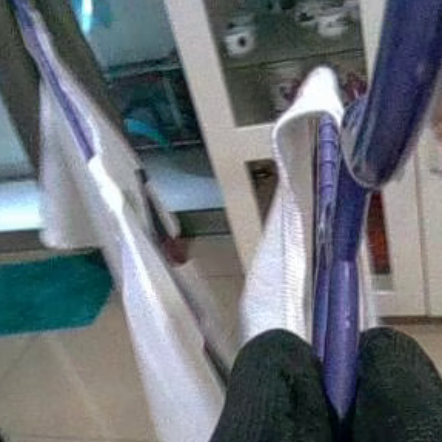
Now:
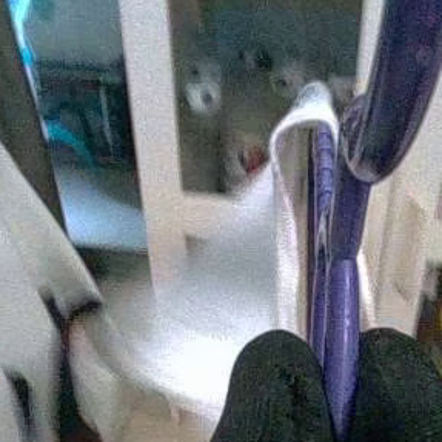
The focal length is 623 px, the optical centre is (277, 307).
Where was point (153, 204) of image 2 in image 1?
[217, 146]
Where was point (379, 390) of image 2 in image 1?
on the gripper
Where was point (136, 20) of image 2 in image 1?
out of view
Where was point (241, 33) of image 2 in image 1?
out of view
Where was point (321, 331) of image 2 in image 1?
on the gripper
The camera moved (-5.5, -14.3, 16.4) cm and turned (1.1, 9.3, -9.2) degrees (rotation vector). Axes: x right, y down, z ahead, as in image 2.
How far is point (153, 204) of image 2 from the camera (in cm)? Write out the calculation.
Same point in image 1: (217, 146)
Lens distortion: small
Without the rotation = (217, 146) rotated by (-1.1, -9.3, 9.2) degrees = (140, 139)
Shift in y = 139 − 204 = -65 px
Pixels from centre = 139 − 307 = -168 px
Depth = (focal length × move down − pixels from centre × move ahead) ÷ shift = (623 × (-14.3) − (-168) × 16.4) ÷ (-65) = (-8908.9 − (-2755.2)) ÷ (-65) = -6153.7 ÷ (-65) = 94.7 cm
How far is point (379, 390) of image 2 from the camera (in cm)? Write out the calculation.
Same point in image 1: it moves with the camera, so can't triangulate
Estimated depth ≈ 7.7 cm
